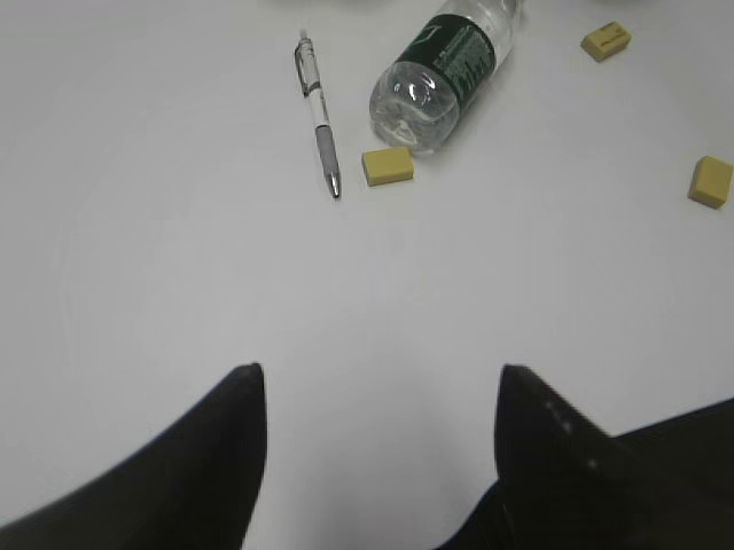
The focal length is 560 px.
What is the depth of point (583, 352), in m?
0.341
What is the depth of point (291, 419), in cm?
31.3
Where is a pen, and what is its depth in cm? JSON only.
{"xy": [318, 115], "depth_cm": 39.4}
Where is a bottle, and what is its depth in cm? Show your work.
Position in the image: (447, 69)
Opposite edges: (411, 44), (476, 90)
Span in pixels = √((476 − 411)² + (90 − 44)²) = 80 px
Physical span ≈ 5.3 cm
Distance from the camera = focal length × physical span / span in pixels = 560 × 5.3 / 80 = 37.1 cm
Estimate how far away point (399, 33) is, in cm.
44.4
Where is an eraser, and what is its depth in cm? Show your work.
Position in the image: (387, 165)
Opposite edges: (363, 170), (413, 161)
Span in pixels = √((413 − 363)² + (170 − 161)²) = 51 px
Physical span ≈ 3.4 cm
Distance from the camera = focal length × physical span / span in pixels = 560 × 3.4 / 51 = 37.3 cm
